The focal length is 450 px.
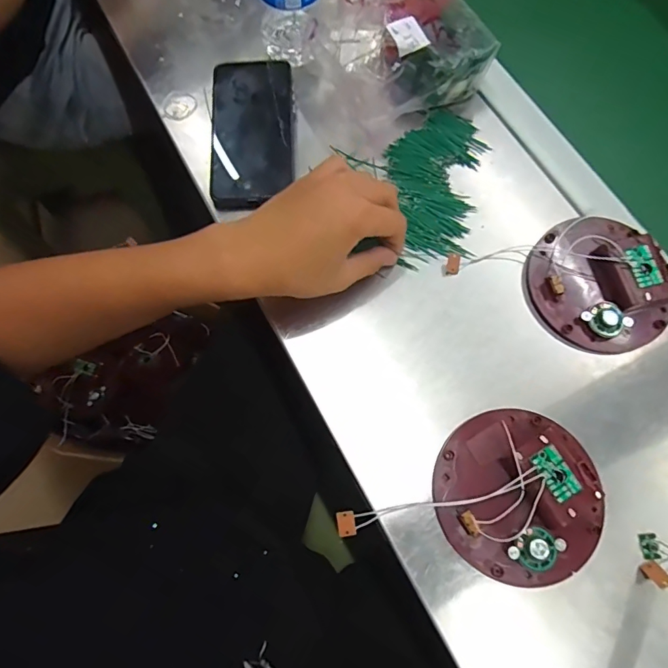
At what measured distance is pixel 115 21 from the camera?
49.4 cm

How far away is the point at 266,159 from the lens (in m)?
0.445

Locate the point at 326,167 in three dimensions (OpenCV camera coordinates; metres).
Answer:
(-0.006, -0.131, 0.351)

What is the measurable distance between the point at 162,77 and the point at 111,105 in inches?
12.52

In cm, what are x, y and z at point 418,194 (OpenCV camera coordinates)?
(7.9, -13.0, 41.6)

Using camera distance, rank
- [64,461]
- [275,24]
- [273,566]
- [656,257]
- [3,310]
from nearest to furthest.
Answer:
[3,310] < [656,257] < [273,566] < [275,24] < [64,461]

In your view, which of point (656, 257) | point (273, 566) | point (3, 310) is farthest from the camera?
point (273, 566)

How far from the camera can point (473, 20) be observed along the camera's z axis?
0.421 metres

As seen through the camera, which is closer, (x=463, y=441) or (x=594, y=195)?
(x=463, y=441)

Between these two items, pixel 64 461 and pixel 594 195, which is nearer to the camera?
pixel 594 195

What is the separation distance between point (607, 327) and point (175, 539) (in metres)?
0.403

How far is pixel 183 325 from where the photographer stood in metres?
0.843

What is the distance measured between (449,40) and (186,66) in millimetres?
268

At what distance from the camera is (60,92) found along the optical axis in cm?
67.4

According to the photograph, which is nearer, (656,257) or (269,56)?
(656,257)

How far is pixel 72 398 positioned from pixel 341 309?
0.607m

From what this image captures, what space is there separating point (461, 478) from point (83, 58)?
782mm

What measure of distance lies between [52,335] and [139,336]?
1.666 feet

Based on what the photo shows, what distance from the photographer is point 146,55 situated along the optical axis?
1.552 ft

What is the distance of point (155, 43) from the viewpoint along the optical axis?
1.574 ft

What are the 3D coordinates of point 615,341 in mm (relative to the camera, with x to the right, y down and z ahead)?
(233, 6, 371)

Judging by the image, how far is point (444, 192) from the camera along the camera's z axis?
418 millimetres

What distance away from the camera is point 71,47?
67.2 centimetres
